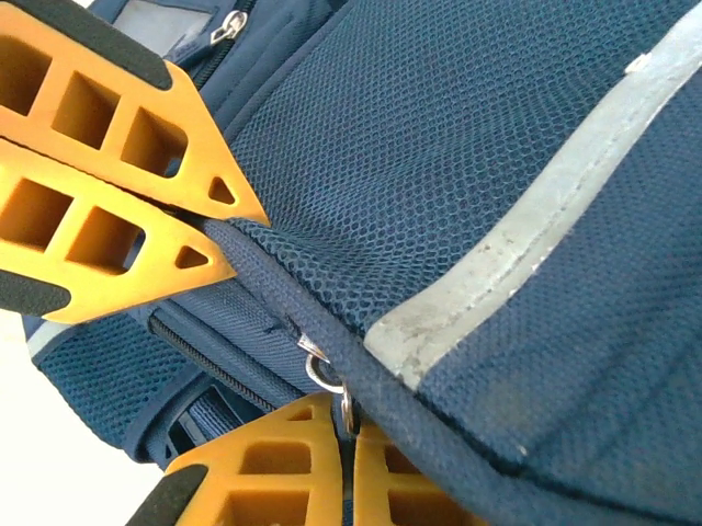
greater camera distance (the surface at (x=87, y=223), the surface at (x=104, y=457)): surface at (x=104, y=457)
depth reading for the surface at (x=226, y=437) (cm): 7.2
distance to the surface at (x=280, y=141) minus distance to the surface at (x=365, y=454) (cm): 6.4
measured depth of the surface at (x=286, y=272) (cm): 7.7
